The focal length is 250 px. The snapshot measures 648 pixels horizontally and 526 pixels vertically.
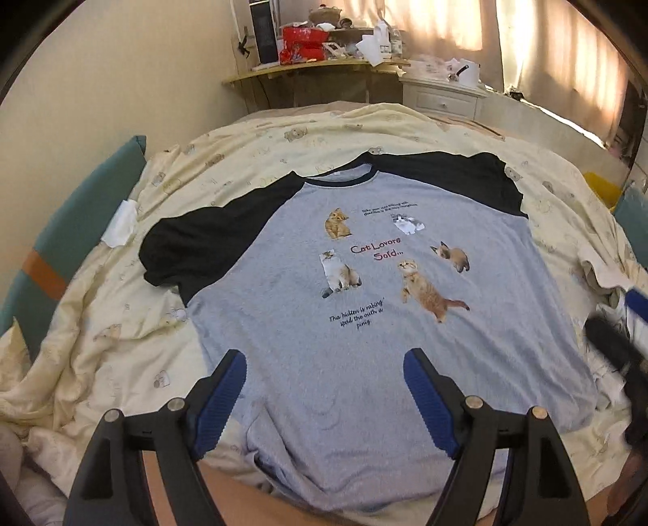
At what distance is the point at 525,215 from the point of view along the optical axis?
0.404m

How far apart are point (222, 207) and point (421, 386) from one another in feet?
1.718

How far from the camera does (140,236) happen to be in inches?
18.87

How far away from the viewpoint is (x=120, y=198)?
1.617 feet

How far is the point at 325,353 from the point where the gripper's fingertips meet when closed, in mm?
193

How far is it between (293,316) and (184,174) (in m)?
0.548

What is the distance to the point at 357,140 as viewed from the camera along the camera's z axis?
0.594m

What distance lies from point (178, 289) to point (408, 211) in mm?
439

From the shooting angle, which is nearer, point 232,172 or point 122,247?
point 122,247

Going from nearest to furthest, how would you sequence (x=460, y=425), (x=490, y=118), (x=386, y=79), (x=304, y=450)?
1. (x=460, y=425)
2. (x=304, y=450)
3. (x=386, y=79)
4. (x=490, y=118)

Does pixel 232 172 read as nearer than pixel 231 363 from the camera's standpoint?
No

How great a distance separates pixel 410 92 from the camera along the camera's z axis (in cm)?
98.2

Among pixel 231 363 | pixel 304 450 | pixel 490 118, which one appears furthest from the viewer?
pixel 490 118

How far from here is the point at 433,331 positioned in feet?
1.034

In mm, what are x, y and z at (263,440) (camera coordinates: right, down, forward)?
(-68, 172, 234)

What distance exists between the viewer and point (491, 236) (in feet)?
1.295

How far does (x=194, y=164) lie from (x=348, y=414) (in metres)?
0.724

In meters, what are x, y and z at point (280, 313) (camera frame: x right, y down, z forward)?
(-0.063, 0.041, 0.354)

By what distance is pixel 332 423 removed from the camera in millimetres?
262

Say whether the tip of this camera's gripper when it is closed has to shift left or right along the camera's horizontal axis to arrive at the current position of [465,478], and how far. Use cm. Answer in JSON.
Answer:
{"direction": "right", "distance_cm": 3.6}

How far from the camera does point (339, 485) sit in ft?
0.699

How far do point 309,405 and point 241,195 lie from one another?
1.486 ft

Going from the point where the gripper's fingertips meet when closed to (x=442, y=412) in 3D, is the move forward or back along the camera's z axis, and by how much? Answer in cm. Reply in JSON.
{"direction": "back", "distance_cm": 5.8}

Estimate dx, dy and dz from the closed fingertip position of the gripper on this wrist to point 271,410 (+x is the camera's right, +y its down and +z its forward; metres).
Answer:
(-0.065, 0.117, 0.142)

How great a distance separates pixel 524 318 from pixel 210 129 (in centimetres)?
123.8

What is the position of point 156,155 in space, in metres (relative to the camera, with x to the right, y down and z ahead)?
(-0.519, -0.399, 0.566)

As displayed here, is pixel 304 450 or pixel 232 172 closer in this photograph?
pixel 304 450
